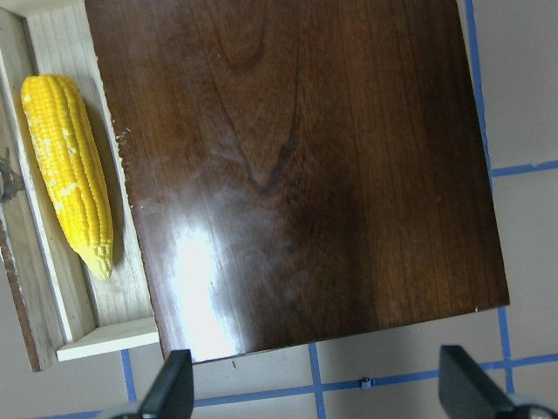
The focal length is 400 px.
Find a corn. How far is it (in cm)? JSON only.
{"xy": [63, 140], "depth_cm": 34.8}
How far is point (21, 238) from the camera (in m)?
0.359
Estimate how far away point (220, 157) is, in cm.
29.5
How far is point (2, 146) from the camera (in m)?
0.344
